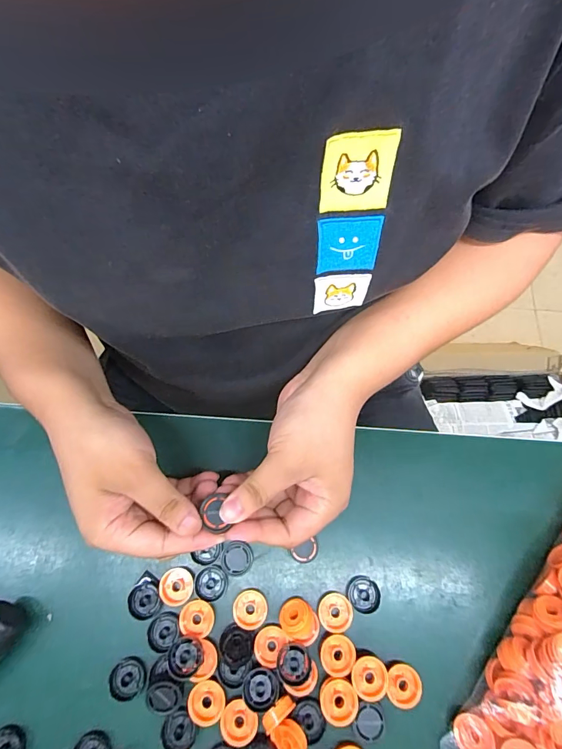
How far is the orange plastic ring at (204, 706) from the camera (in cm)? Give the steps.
Opposite edges: (206, 679), (206, 727)
Physical span ≈ 3.4 cm
Span in the image = 727 - 679 = 48 px
Focal length ≈ 390 px
Depth = focal length * physical span / span in the image = 390 * 3.4 / 48 = 27.6 cm
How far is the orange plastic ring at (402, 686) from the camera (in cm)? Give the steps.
Opposite edges: (404, 663), (404, 710)
Physical span ≈ 3.4 cm
Span in the image = 710 - 663 = 47 px
Depth = focal length * physical span / span in the image = 390 * 3.4 / 47 = 28.2 cm
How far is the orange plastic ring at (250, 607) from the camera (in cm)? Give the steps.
Opposite edges: (250, 589), (250, 631)
Physical span ≈ 3.2 cm
Span in the image = 631 - 589 = 42 px
Depth = focal length * physical span / span in the image = 390 * 3.2 / 42 = 29.7 cm
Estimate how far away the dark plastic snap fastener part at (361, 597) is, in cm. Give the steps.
Opposite edges: (363, 575), (363, 614)
Physical span ≈ 3.1 cm
Span in the image = 614 - 575 = 39 px
Depth = focal length * physical span / span in the image = 390 * 3.1 / 39 = 31.0 cm
